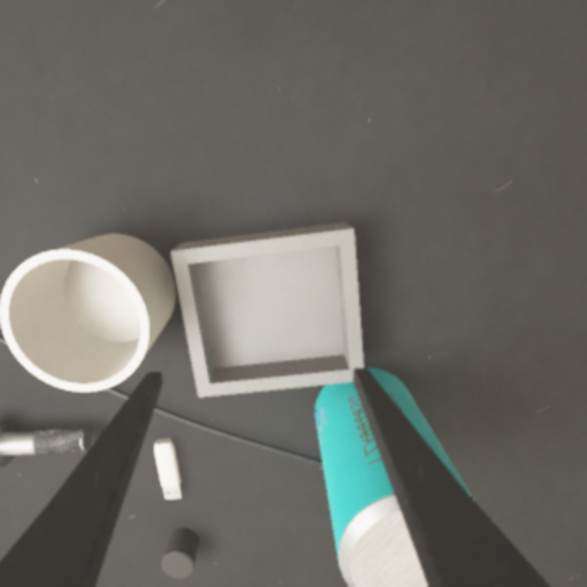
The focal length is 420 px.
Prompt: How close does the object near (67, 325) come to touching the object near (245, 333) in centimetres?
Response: 1

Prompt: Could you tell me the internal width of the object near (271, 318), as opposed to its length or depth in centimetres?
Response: 8

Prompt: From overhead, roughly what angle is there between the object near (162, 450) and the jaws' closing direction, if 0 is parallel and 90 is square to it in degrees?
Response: 85

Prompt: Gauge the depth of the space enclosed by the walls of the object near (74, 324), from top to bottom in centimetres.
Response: 6

